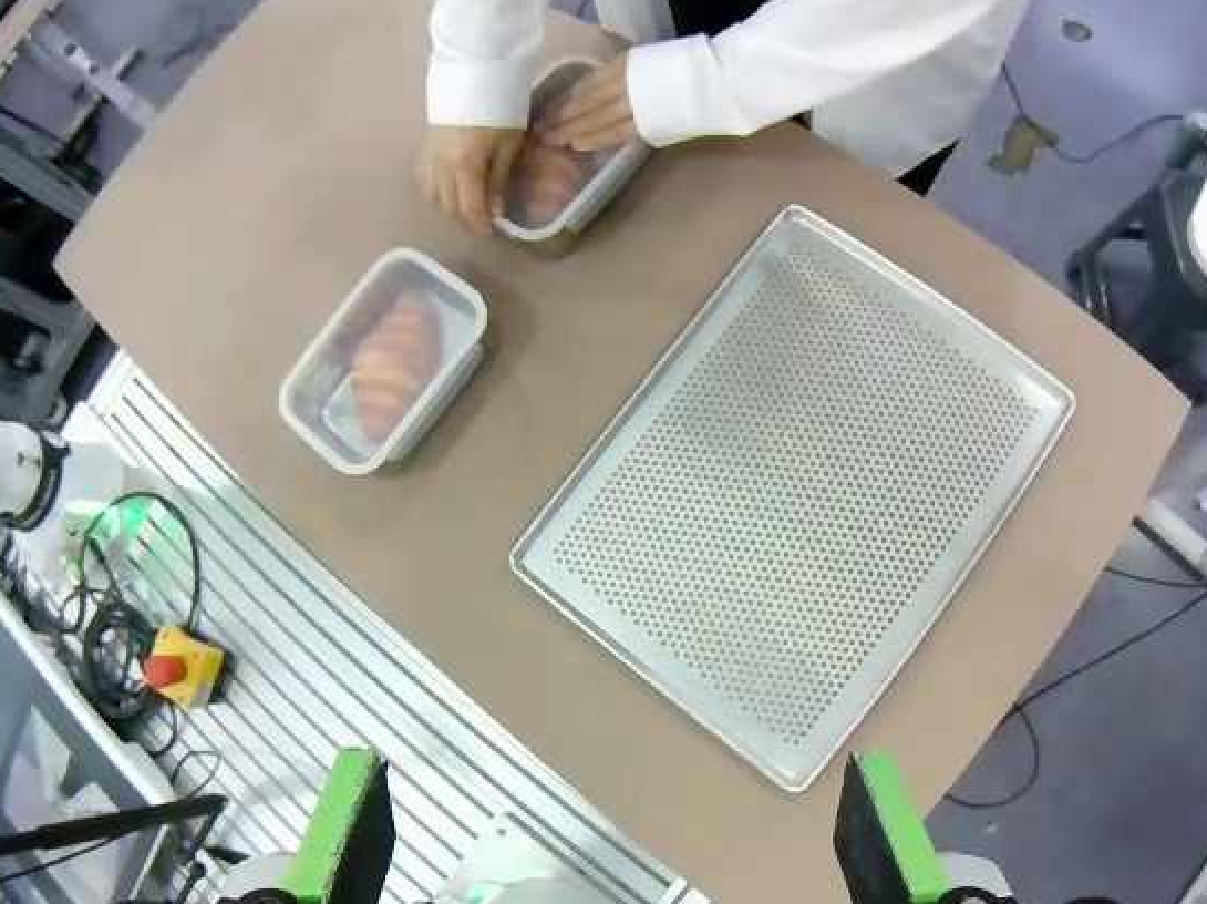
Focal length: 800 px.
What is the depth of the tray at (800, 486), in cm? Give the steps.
Physical size ~ 30.9 cm
Edge pixels: (652, 374), (945, 604)
Size in the image = sqrt((945 - 652)**2 + (604 - 374)**2) = 372 px
Depth = focal length * physical size / size in the image = 800 * 30.9 / 372 = 66.5 cm
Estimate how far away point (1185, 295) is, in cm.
104.0
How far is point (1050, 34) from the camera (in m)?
1.54
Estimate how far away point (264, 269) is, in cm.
77.2
